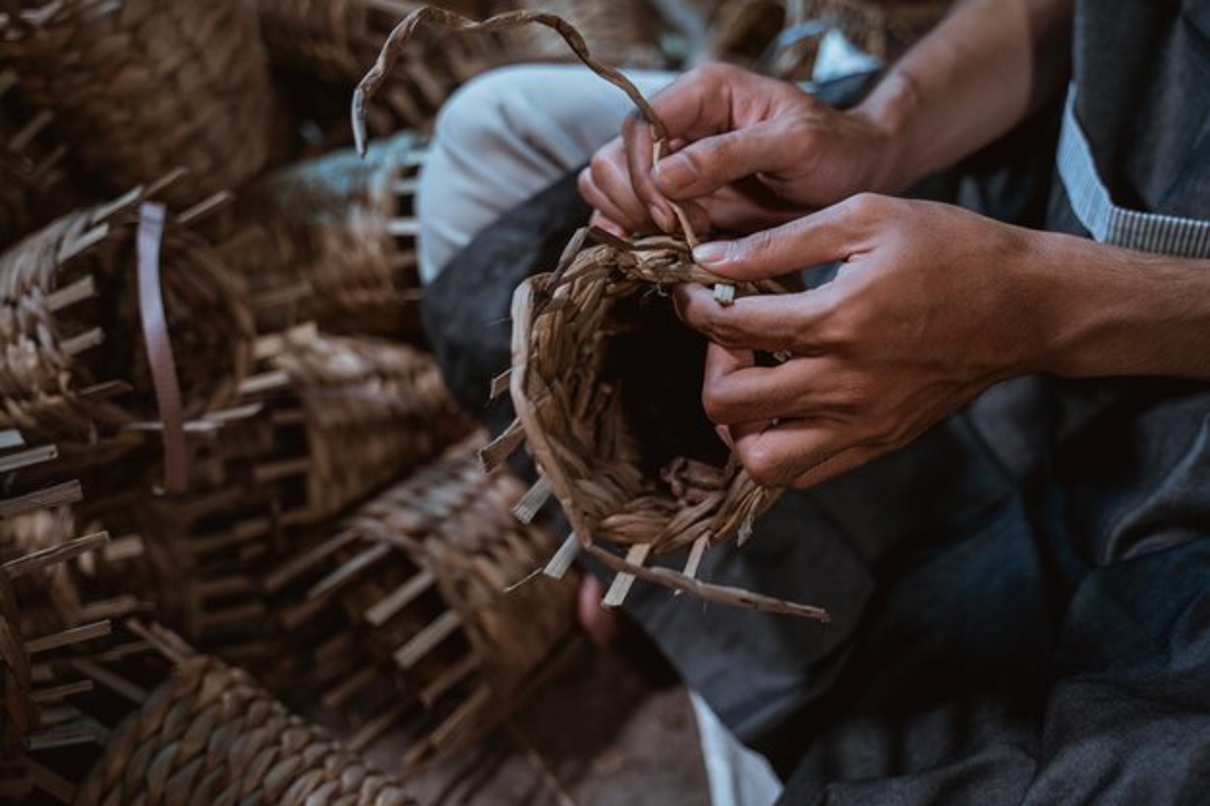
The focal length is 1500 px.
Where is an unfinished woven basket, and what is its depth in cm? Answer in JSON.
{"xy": [433, 607], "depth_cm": 78.9}
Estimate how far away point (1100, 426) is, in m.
0.630
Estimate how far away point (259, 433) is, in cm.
74.7
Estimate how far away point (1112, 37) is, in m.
0.599
